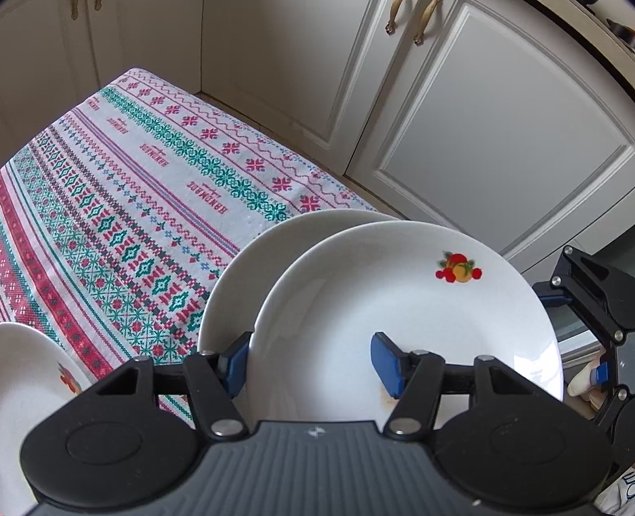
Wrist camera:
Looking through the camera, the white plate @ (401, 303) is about 0.17 meters away.
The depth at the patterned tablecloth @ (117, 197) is 0.20 meters.
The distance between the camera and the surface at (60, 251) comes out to 0.17 meters.
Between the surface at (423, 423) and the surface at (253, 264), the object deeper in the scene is the surface at (253, 264).
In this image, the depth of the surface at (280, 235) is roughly 0.17 meters.
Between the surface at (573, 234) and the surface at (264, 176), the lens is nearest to the surface at (264, 176).
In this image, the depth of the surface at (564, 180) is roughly 0.48 meters.
